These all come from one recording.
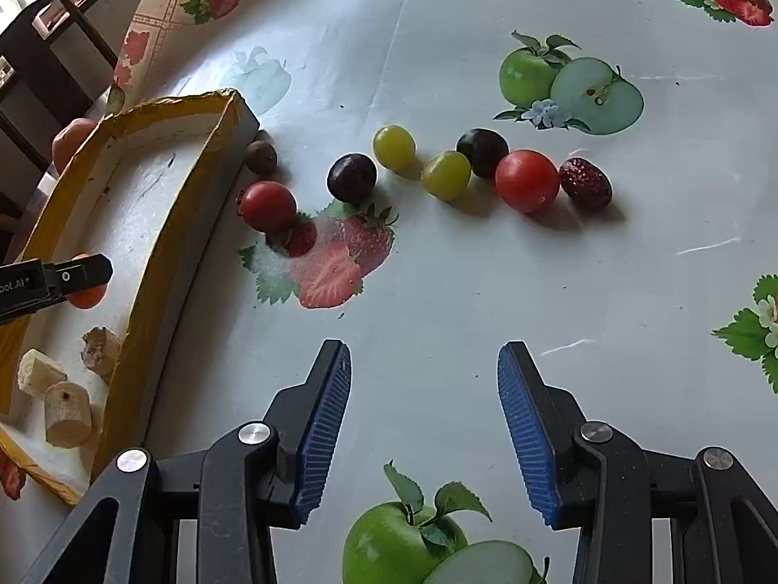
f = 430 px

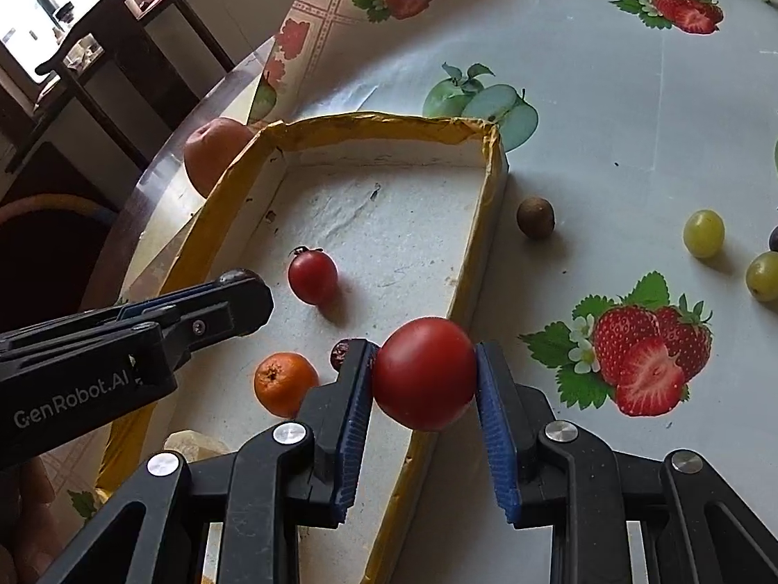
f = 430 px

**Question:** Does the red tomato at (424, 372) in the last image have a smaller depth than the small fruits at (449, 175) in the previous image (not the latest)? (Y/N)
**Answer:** Y.

